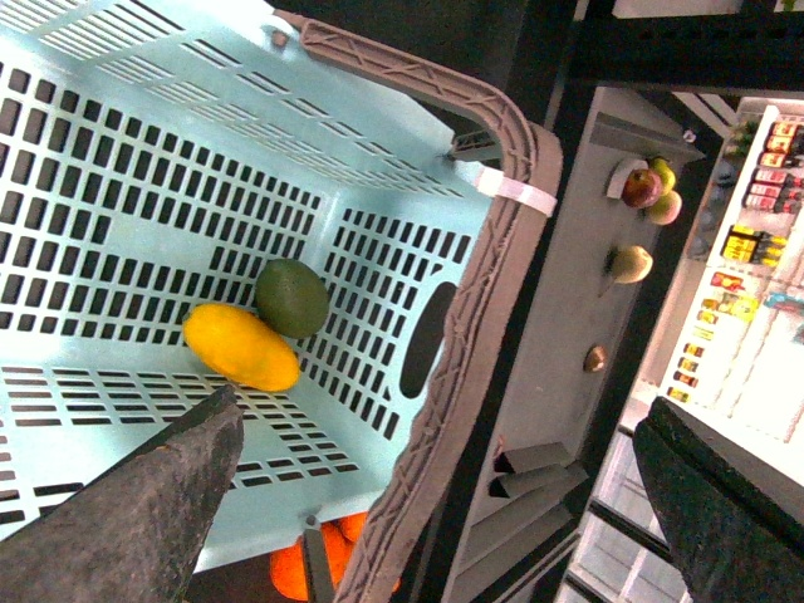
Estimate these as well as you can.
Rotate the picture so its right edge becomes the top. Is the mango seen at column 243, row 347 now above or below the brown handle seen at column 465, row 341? Below.
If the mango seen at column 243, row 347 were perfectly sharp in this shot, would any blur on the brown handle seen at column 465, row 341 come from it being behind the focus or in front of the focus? In front of the focus.
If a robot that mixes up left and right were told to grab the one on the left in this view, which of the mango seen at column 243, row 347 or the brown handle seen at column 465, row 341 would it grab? The brown handle.
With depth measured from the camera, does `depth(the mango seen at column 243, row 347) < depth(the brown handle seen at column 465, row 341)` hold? No.
